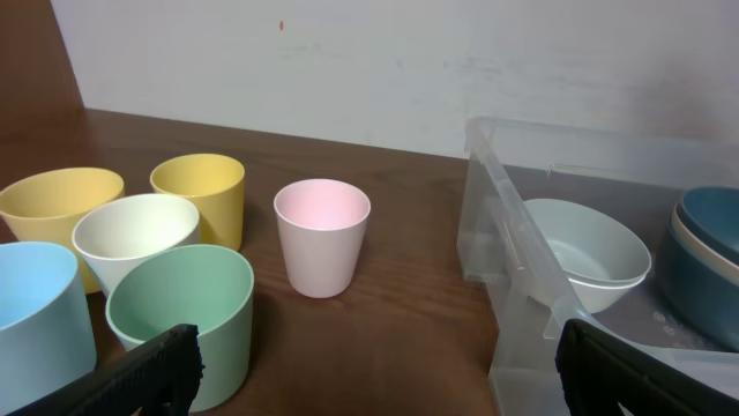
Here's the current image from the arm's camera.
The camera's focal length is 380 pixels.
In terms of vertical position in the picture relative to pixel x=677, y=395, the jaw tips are further up.
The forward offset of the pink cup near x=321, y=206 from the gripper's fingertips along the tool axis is 24 centimeters.
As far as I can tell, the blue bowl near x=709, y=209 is 33 centimeters from the camera.
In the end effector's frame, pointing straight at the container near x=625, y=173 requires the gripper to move down.
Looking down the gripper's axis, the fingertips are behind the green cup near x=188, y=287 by 13 centimeters.
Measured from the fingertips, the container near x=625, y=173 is 39 centimeters away.
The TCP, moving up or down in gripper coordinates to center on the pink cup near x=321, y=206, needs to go 8 centimeters down.
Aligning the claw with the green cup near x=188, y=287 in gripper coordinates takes 12 centimeters left and 9 centimeters down.
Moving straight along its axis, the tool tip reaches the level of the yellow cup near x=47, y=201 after 20 centimeters.
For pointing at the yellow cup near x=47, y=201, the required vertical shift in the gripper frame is down.
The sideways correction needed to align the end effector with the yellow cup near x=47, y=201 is 26 centimeters left.
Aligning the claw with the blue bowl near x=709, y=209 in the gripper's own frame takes 30 centimeters right and 7 centimeters down.
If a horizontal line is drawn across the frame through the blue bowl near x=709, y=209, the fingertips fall below it.
